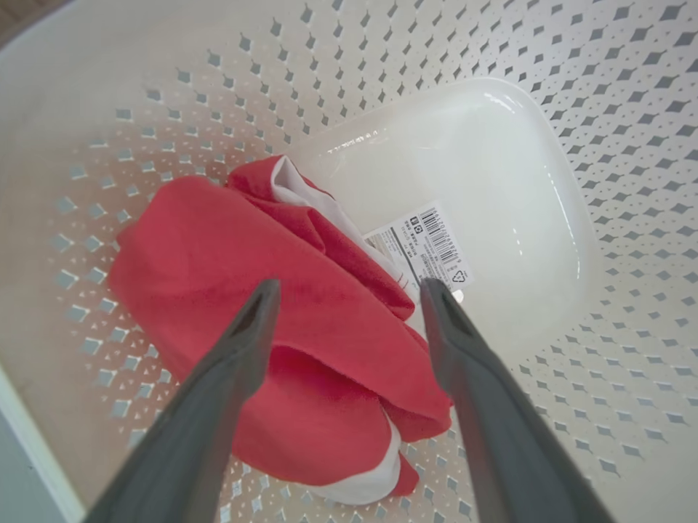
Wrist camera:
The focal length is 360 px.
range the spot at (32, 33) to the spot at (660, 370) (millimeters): 259
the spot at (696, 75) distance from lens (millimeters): 149
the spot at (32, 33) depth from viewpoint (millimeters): 87
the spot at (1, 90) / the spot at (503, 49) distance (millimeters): 233
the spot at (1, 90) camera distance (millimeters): 89
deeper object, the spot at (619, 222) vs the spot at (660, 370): spot at (619, 222)
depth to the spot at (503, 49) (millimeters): 209
